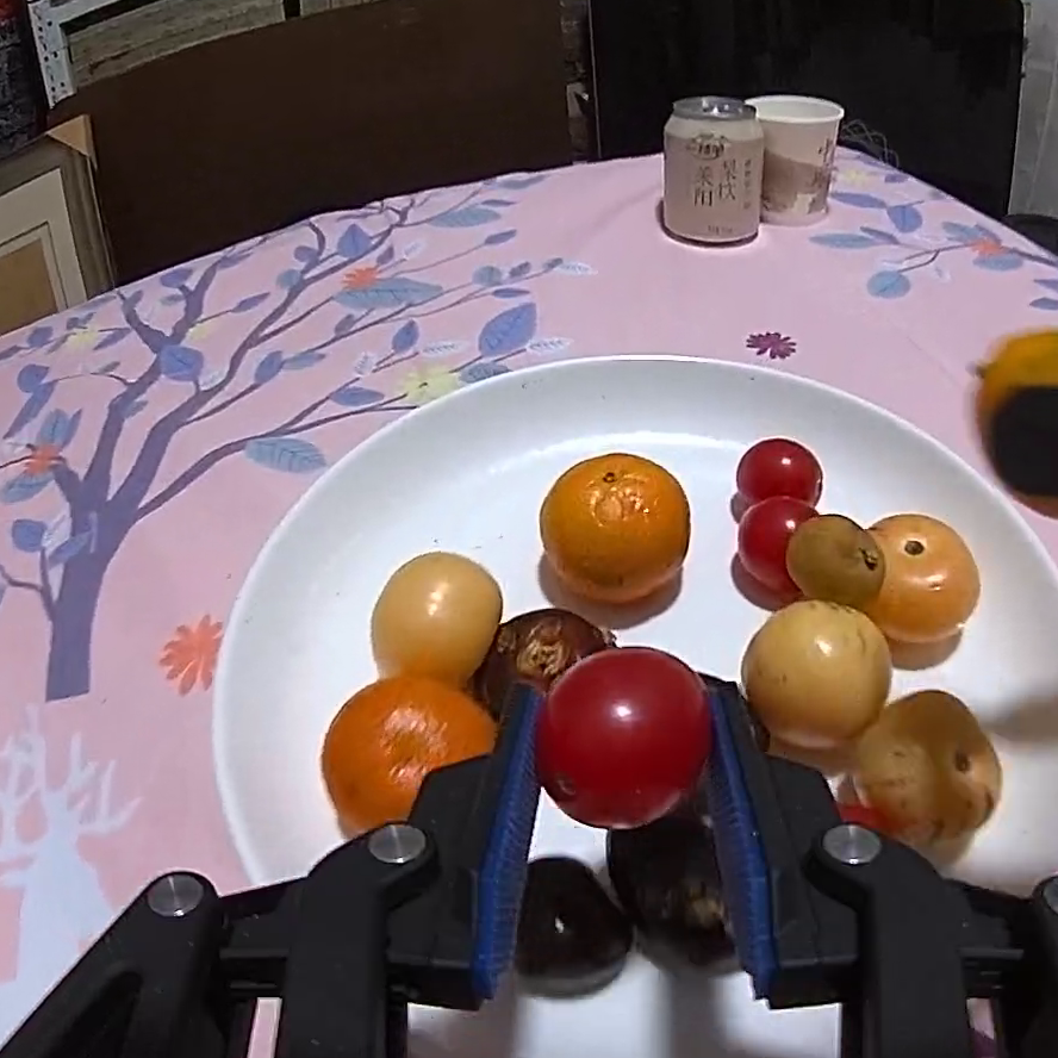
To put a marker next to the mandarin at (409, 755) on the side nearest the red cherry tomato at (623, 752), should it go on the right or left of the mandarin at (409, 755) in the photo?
right
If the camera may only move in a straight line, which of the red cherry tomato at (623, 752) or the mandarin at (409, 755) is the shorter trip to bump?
the red cherry tomato
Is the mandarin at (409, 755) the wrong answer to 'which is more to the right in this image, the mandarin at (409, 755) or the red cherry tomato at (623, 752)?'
yes
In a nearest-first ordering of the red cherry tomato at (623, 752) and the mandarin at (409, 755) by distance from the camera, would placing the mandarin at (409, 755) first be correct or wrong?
wrong
